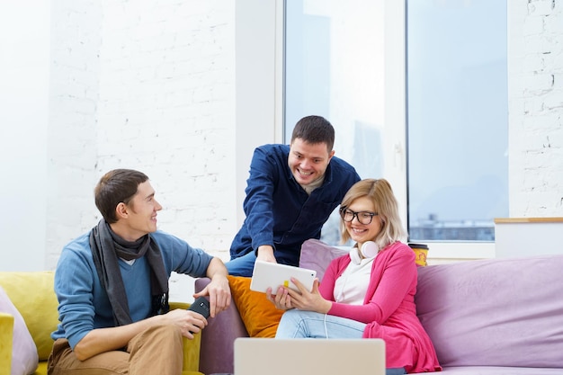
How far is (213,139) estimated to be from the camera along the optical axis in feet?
14.2

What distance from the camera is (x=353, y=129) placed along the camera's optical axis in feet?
14.1

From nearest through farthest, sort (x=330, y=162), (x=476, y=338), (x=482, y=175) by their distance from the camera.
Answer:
(x=476, y=338) < (x=330, y=162) < (x=482, y=175)

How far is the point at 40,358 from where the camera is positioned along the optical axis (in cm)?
275

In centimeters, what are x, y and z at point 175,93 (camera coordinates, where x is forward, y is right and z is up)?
(447, -66, 59)

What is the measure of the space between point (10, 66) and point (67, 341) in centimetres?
228

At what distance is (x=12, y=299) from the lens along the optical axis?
8.90ft

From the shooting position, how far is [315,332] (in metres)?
2.42

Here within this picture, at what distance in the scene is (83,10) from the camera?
15.1ft

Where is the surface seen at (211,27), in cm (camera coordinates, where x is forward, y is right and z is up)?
(435, -42, 97)

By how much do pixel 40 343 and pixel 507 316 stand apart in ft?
5.64

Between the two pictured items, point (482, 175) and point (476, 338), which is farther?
point (482, 175)

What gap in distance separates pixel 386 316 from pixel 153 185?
237cm

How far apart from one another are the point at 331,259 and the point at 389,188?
432 millimetres

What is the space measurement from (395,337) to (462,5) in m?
2.25

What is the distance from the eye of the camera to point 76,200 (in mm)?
4508

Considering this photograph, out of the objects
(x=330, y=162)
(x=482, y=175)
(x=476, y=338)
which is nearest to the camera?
(x=476, y=338)

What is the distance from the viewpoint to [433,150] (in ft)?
13.1

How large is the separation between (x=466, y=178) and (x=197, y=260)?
5.71 ft

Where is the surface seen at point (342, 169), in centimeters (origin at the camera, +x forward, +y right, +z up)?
(312, 26, 8)

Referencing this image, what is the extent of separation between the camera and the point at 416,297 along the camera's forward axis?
9.02 ft

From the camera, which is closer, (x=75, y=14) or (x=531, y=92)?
(x=531, y=92)

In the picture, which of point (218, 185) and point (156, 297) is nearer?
point (156, 297)
